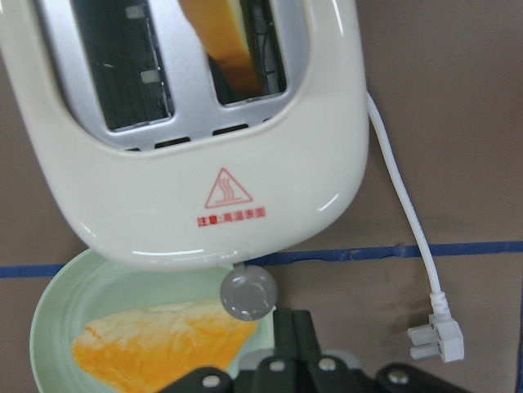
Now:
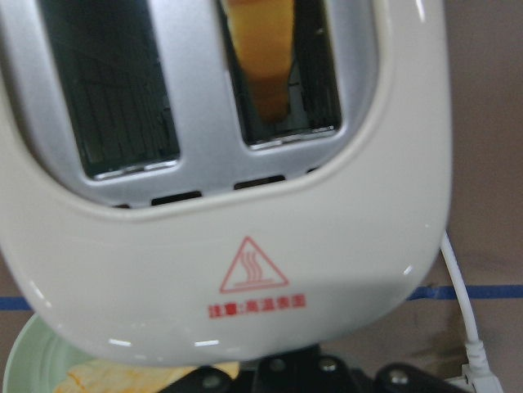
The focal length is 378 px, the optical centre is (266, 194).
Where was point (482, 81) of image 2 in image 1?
[433, 66]
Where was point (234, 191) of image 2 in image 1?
[213, 136]
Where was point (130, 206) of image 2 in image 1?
[140, 149]
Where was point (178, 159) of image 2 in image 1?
[173, 115]
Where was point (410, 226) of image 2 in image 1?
[338, 157]
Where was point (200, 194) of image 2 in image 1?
[189, 139]
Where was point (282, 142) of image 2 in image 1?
[246, 101]
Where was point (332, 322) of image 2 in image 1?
[286, 229]
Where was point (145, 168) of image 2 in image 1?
[150, 122]
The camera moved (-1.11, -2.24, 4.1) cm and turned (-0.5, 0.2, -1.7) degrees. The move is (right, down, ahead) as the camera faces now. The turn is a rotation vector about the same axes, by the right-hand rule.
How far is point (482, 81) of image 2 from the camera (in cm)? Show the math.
In image 1: (433, 66)
Lens distortion: small
With the camera's turn undone = (433, 66) rotated by (0.5, -0.2, 1.7) degrees = (436, 68)
Shift in x = 436 - 482 = -46 px
Pixels from centre = 436 - 266 = 170 px
Depth = (focal length · move right - pixels from centre · move ahead) / shift = (378 · (-1.11) - 170 · 4.1) / (-46) = (-419.58 - 697) / (-46) = -1116.58 / (-46) = 24.3 cm
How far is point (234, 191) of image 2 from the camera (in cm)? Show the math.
In image 1: (213, 136)
Lens distortion: small
With the camera's turn undone = (213, 136) rotated by (0.5, -0.2, 1.7) degrees = (213, 131)
Shift in y = 131 - 191 = -60 px
Pixels from centre = 131 - 194 = -63 px
Depth = (focal length · move down - pixels from centre · move ahead) / shift = (378 · (-2.24) - (-63) · 4.1) / (-60) = (-846.72 - (-258.3)) / (-60) = -588.42 / (-60) = 9.8 cm
